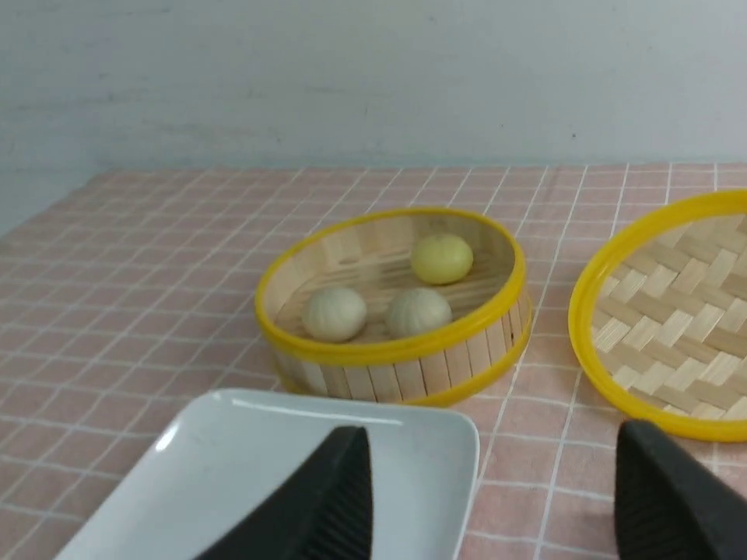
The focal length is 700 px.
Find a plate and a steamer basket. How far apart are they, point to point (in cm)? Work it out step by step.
Plate: pixel (245, 434), depth ≈ 52.3 cm
Steamer basket: pixel (432, 368), depth ≈ 50.7 cm
Difference in the image plane ≈ 14.7 cm
Depth difference = 52.3 − 50.7 = 1.6 cm
Straight-line distance = √(difference in the image plane² + depth difference²) = √(14.7² + 1.6²) = 14.8 cm
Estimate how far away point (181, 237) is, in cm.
86.8
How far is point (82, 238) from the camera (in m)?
0.913
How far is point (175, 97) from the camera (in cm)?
100.0
